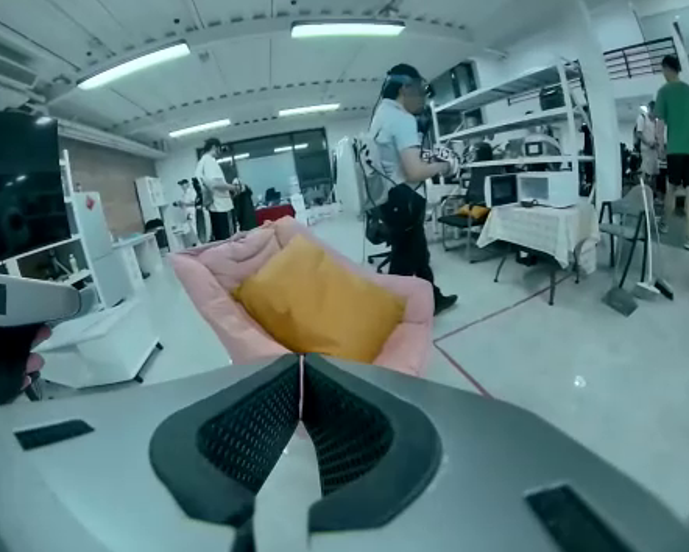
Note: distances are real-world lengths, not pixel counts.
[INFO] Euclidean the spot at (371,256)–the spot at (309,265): 1.92 m
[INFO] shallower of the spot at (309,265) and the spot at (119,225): the spot at (309,265)
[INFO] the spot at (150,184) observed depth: 3.61 m
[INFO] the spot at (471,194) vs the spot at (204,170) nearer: the spot at (204,170)
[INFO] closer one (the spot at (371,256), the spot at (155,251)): the spot at (371,256)
